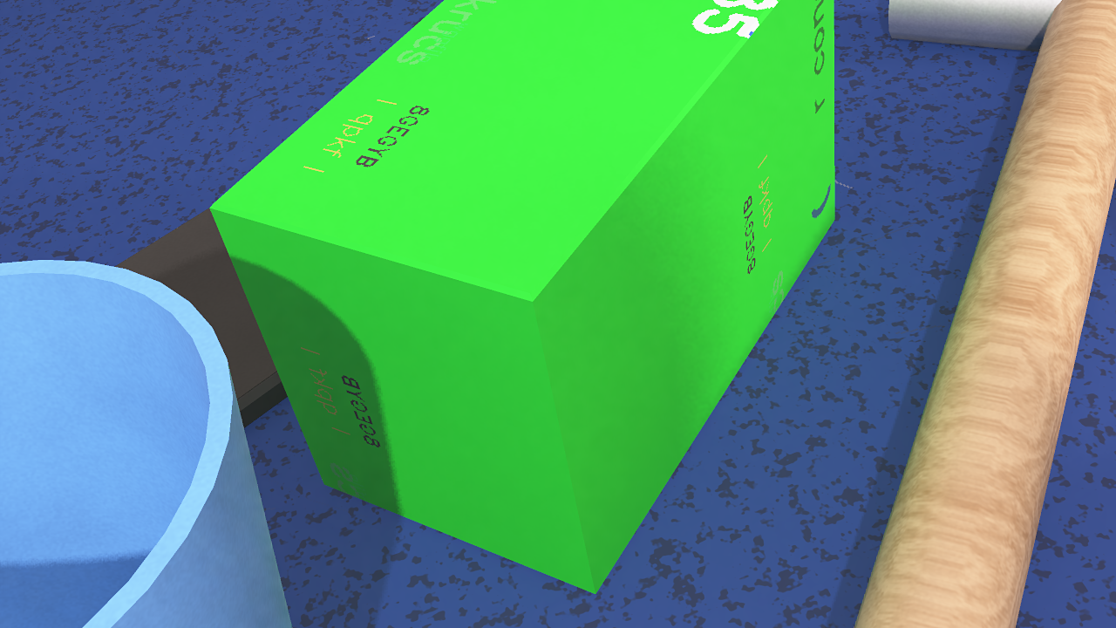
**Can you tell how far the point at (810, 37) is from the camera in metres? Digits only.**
0.271

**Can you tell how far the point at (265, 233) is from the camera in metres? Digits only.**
0.223

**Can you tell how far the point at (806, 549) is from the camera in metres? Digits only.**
0.248

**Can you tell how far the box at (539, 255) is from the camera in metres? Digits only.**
0.203

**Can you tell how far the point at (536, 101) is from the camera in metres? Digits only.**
0.236

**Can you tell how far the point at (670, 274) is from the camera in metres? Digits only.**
0.239

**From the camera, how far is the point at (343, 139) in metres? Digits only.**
0.236

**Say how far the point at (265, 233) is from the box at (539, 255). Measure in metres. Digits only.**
0.052

